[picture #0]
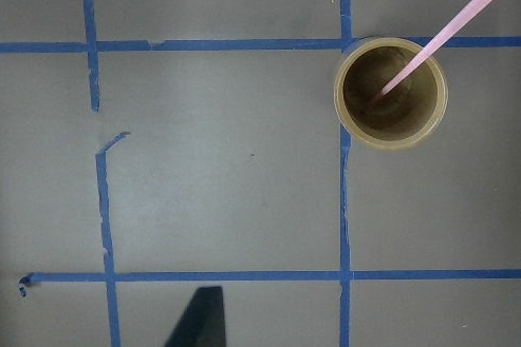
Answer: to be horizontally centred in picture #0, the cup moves left.
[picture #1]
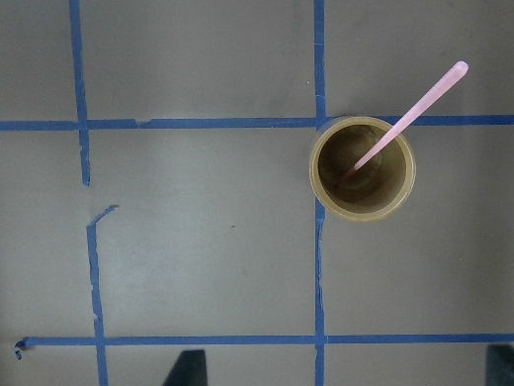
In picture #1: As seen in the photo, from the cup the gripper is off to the left.
